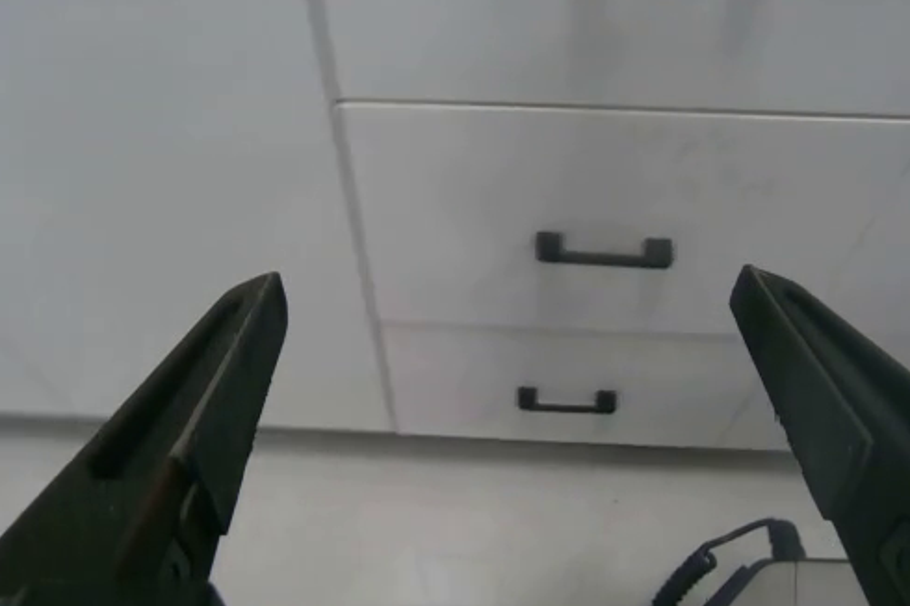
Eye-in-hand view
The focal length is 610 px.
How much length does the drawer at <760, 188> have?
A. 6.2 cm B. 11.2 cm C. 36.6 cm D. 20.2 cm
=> C
